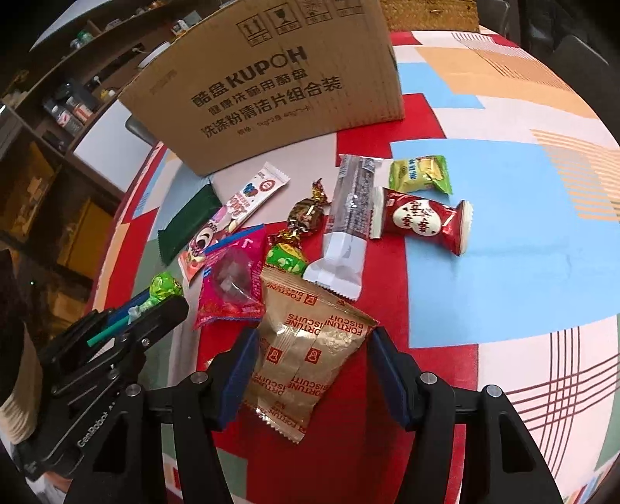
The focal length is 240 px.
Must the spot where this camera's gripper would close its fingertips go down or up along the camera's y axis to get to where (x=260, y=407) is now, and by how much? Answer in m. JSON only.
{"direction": "down", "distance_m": 0.031}

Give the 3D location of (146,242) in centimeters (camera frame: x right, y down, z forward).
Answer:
(-21.8, -3.2, 25.7)

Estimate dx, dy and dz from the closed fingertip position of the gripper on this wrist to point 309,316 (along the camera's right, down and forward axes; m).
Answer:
(-0.003, -0.014, -0.023)

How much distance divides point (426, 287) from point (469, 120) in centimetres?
16.5

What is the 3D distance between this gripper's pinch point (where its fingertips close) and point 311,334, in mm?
28

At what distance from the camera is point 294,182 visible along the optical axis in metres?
0.19

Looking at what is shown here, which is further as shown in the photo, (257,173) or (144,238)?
(144,238)

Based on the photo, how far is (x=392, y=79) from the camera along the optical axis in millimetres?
134

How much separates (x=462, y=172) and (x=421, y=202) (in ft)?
0.19

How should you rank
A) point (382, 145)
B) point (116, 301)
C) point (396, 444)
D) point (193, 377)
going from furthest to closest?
1. point (116, 301)
2. point (382, 145)
3. point (396, 444)
4. point (193, 377)

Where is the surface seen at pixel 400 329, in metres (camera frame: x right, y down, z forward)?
(0.047, 0.033, 0.120)

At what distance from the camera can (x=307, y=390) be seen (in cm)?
10.3

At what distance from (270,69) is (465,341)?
218 mm

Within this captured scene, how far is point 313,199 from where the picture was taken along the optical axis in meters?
0.16

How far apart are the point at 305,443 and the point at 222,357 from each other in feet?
0.26

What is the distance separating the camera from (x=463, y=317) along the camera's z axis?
0.11 m

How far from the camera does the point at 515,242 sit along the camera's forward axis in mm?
109

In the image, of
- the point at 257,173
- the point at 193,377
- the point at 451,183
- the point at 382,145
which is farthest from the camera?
the point at 257,173

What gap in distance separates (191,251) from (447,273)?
0.652 ft

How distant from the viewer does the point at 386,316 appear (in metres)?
0.12

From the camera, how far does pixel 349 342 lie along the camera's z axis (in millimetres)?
103

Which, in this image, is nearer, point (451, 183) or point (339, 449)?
point (339, 449)

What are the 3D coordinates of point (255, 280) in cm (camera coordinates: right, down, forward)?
(-3.4, 0.8, 13.8)

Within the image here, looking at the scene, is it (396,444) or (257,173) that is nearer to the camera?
(396,444)

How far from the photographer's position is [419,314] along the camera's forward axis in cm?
11.8

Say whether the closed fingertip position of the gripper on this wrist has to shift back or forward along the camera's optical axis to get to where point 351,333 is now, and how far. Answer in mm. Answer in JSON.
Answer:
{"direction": "back", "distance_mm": 25}

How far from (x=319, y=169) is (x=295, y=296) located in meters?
0.12
